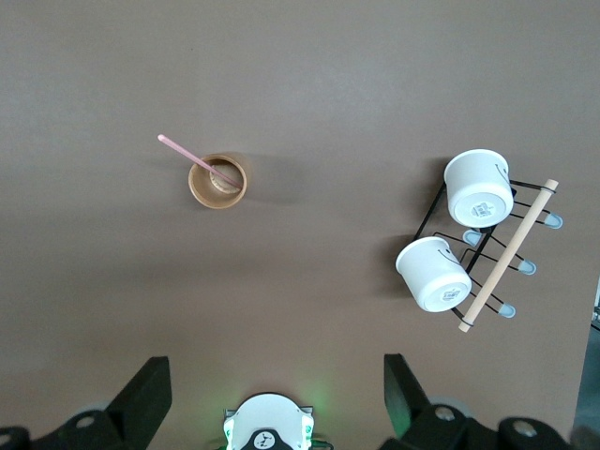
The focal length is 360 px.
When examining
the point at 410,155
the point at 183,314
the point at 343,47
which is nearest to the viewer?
the point at 343,47

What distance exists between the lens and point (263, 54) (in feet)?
1.948

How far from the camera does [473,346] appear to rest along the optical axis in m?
0.747

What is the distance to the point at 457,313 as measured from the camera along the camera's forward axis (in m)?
0.570

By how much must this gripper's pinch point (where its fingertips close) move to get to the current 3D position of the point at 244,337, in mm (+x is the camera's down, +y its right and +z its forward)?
(162, -105, 557)

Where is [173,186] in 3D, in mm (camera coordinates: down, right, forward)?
(-72, -227, 641)

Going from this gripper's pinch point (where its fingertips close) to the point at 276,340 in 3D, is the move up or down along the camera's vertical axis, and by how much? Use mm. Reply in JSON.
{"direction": "down", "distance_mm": 169}

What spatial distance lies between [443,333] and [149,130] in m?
0.680

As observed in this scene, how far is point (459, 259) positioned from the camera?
0.694 metres

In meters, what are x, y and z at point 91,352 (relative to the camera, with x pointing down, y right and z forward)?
(0.250, -0.420, 0.716)

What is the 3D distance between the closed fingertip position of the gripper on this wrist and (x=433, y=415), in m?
0.078

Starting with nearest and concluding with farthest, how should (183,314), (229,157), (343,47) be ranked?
(229,157)
(343,47)
(183,314)

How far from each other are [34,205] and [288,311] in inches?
19.61

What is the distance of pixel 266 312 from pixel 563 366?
0.644 m

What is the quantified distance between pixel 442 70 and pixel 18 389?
1.017 m

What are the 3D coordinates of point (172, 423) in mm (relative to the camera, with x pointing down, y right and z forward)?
(419, -277, 766)

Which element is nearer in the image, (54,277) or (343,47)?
(343,47)

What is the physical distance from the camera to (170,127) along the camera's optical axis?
616 millimetres

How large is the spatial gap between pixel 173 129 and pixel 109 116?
109 mm

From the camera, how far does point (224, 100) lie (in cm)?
60.9

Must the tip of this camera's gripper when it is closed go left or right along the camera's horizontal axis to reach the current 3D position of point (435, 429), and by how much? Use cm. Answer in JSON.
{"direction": "right", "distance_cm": 4.6}

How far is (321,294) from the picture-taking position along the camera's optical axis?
70.4 centimetres

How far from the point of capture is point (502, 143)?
645 mm

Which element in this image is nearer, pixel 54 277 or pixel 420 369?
pixel 54 277

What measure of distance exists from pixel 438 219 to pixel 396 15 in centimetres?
35.6

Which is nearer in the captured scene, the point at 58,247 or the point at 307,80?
the point at 307,80

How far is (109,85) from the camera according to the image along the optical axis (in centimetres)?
59.6
